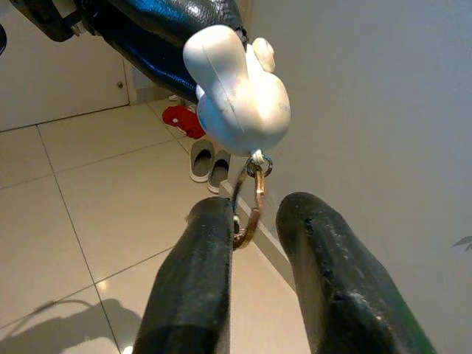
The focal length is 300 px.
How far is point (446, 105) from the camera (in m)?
0.450
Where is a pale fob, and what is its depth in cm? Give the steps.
Location: (243, 110)
Endpoints: (222, 26), (254, 152)
Size in pixels = sqrt((254 - 222)**2 + (152 - 26)**2) = 130 px
True size ~ 4.0 cm
Depth = focal length * true size / size in pixels = 300 * 4.0 / 130 = 9.2 cm
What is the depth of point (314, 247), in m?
0.068
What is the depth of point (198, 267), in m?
0.061
